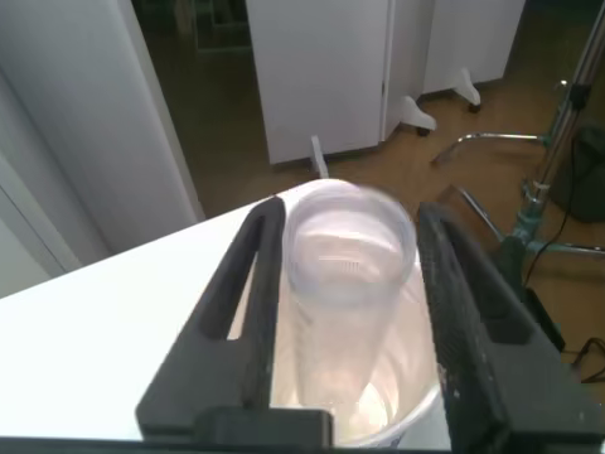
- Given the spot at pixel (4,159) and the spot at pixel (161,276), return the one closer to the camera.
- the spot at pixel (161,276)
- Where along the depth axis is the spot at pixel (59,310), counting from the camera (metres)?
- 0.243m
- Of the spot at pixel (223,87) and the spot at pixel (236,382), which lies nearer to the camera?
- the spot at pixel (236,382)
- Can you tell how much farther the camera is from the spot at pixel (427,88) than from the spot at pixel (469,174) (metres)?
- 0.313m
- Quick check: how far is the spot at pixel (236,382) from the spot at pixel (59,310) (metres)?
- 0.210m
